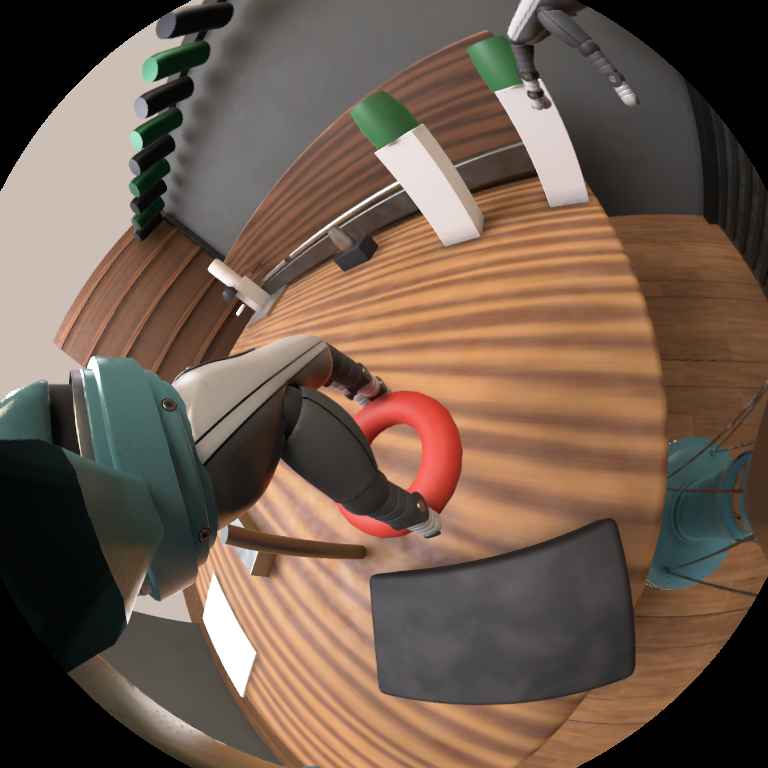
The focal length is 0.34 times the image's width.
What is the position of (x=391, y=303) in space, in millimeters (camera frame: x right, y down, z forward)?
(16, -170, 527)

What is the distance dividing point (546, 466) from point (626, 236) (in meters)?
1.924

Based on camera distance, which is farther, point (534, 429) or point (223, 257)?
point (223, 257)

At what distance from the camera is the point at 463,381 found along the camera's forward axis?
322mm

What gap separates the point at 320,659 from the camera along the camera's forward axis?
0.208 metres

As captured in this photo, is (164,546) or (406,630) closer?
(164,546)

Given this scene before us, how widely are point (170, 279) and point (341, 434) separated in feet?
9.491

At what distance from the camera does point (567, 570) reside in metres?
0.111

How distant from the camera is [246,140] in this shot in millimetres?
935

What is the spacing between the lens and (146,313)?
1.649m

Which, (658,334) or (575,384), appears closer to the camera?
(575,384)

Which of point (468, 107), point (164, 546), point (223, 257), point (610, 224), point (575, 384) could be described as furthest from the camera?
point (223, 257)

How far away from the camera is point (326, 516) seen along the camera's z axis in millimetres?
348

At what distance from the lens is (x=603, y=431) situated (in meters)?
0.183

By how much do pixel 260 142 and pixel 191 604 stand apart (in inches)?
202.26

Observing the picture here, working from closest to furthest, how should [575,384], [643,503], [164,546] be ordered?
[164,546], [643,503], [575,384]

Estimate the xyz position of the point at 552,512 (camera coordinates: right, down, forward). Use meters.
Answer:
(0.155, 0.118, 0.182)

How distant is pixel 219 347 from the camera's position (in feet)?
7.452

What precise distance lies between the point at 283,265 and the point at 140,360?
1872mm

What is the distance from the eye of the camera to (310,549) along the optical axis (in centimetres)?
22.1

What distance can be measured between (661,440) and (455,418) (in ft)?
0.785

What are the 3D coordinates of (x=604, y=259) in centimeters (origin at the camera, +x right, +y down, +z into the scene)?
(32.1, -18.1, 24.8)

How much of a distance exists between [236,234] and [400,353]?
2.363m
